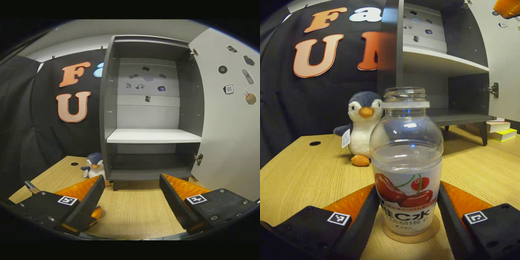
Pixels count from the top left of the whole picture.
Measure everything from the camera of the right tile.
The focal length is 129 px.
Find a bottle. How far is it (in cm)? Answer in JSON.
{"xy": [406, 168], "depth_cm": 9.2}
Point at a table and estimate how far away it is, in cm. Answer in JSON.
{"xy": [310, 176], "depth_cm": 25.8}
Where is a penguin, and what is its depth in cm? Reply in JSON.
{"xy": [362, 126], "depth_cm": 34.8}
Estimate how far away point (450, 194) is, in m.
0.11
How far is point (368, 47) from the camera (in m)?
0.59
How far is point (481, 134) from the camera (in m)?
0.43
